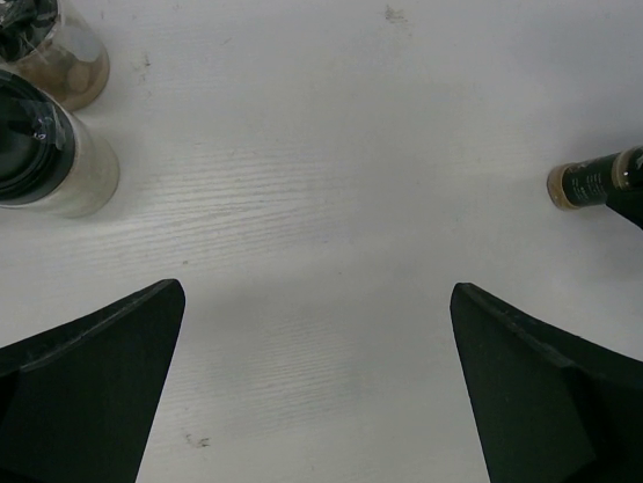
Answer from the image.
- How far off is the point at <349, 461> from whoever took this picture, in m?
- Approximately 0.342m.
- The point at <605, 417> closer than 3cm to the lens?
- No.
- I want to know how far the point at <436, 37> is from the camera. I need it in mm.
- Approximately 362mm.
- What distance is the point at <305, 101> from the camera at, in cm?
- Approximately 34.3cm.
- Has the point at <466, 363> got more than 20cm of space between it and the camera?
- No.
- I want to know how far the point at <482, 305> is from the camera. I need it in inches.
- Approximately 4.7in.
